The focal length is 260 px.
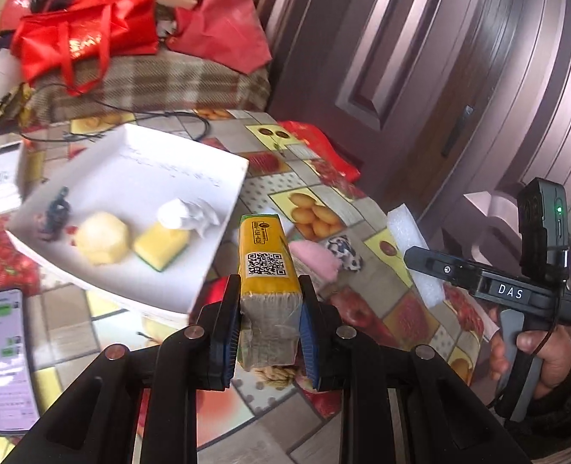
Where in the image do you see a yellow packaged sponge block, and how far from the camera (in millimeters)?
(266, 258), 123 millimeters

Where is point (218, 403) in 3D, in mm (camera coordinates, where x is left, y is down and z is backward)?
(59, 160, -200)

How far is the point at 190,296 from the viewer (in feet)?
0.88

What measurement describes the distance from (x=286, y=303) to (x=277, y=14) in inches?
38.28

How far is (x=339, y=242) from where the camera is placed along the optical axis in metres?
0.37

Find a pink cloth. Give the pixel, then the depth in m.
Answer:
[316, 258], 0.329 m

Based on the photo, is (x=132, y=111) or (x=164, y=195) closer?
(x=164, y=195)

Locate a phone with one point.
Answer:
(4, 358)

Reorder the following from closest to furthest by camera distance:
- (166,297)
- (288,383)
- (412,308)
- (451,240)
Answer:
(288,383), (166,297), (412,308), (451,240)

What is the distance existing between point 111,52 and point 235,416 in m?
0.76

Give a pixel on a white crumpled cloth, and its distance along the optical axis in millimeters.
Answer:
(185, 213), 270 millimeters

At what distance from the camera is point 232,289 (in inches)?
4.07

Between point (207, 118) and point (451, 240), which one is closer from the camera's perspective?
point (207, 118)

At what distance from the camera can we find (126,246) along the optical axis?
0.25 metres

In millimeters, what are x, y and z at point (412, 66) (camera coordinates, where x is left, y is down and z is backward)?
(-397, -492, -615)

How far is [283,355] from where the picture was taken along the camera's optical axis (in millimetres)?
112

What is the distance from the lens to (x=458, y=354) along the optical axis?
13.15 inches

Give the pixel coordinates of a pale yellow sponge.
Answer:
(102, 237)

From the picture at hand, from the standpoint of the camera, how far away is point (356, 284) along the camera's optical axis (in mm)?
376

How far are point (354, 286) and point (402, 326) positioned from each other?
0.10m

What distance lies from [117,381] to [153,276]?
0.781 feet

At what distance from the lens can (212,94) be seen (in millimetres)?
680

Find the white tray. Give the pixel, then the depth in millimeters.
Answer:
(185, 164), 427 millimeters
